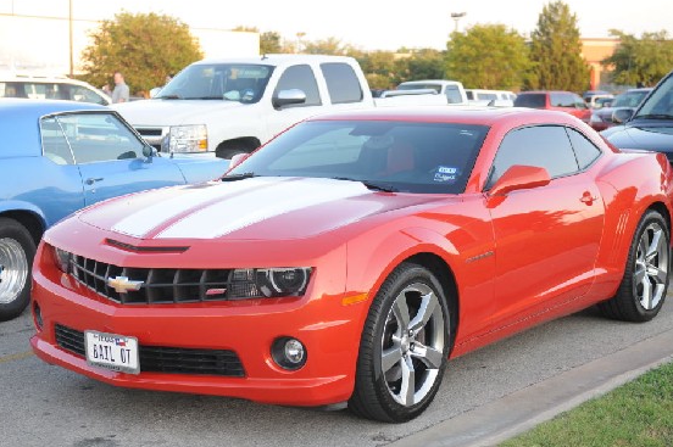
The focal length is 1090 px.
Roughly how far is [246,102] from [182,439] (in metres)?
8.79

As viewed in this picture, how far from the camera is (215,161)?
32.1 ft

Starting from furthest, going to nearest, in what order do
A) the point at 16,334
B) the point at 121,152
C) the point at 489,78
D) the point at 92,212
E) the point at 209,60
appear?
the point at 489,78
the point at 209,60
the point at 121,152
the point at 16,334
the point at 92,212

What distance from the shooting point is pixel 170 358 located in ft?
16.5

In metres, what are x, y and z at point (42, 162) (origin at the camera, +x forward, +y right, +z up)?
(8.11, -2.19, 0.45)

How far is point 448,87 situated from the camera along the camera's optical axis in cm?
3197

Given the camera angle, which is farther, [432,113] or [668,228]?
[668,228]

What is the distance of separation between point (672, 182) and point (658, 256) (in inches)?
24.4

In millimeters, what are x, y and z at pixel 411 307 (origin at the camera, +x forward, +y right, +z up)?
(5407, 372, -418)

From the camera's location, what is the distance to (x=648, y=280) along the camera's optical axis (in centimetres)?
777

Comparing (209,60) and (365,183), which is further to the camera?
(209,60)

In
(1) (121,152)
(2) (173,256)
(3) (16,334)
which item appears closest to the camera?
(2) (173,256)

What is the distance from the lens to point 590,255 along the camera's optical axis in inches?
271

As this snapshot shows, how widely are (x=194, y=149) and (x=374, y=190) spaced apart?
6.81 metres

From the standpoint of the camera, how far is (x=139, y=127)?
12830mm

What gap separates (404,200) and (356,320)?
100 cm

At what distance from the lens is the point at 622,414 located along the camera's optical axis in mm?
5123

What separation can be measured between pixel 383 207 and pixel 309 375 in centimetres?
104

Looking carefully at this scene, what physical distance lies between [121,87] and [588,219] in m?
17.6

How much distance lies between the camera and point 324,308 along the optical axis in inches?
191

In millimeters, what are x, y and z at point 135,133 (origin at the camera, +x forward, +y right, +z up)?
(9130, -1678, 755)

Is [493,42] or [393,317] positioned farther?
[493,42]

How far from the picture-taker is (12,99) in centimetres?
864
